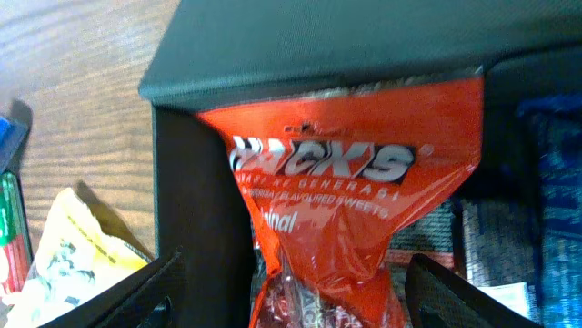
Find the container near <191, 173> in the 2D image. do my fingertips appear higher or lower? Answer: lower
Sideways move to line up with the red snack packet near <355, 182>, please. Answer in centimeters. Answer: 2.5 cm to the right
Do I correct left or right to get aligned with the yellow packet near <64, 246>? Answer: left
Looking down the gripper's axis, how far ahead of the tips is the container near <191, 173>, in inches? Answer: ~2.0 in
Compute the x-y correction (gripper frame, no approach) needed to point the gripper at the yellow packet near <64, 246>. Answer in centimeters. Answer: 18.2 cm to the left, 8.9 cm down
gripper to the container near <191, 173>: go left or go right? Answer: left
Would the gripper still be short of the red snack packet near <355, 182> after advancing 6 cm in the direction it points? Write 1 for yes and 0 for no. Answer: 0
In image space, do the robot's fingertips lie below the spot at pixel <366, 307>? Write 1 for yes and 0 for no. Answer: 0
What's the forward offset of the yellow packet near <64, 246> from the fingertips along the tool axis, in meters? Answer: ~0.109 m
